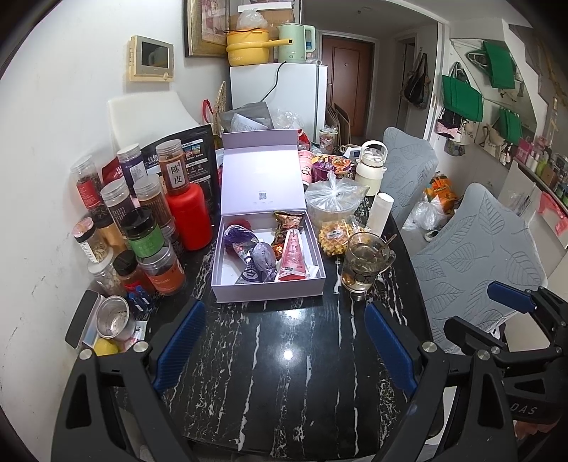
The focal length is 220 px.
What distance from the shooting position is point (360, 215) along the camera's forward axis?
64.7 centimetres

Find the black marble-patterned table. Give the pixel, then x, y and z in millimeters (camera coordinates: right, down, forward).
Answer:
(284,373), at (3, 229, 326)

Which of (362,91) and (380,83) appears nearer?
(380,83)

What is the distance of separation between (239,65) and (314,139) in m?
0.59

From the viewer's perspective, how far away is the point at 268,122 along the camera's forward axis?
2.240 ft

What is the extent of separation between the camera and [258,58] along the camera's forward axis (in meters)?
0.81

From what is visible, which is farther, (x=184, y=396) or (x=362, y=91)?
(x=362, y=91)

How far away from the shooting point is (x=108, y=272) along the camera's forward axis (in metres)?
0.36

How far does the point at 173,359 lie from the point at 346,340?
0.36 metres

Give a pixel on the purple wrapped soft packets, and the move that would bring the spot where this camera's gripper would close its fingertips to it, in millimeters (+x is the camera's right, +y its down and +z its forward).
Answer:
(256, 259), offset (-53, 4, 305)

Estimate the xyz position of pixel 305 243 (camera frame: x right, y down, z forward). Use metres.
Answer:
(0.057, 0.008, 0.552)

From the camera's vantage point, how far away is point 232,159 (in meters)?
0.60

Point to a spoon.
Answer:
[387,241]

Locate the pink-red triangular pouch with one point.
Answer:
(293, 258)

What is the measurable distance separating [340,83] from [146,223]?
13.132ft

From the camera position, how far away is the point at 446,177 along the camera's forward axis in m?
1.72

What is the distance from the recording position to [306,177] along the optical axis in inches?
27.34

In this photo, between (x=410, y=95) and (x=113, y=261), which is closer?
(x=113, y=261)

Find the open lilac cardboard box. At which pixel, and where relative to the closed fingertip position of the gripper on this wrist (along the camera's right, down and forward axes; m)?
[266, 284], offset (-0.030, 0.048, 0.271)

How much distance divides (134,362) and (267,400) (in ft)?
1.04

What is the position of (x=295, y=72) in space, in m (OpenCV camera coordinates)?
(0.063, -0.853, 0.867)

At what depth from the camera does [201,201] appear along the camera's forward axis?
48.4 cm
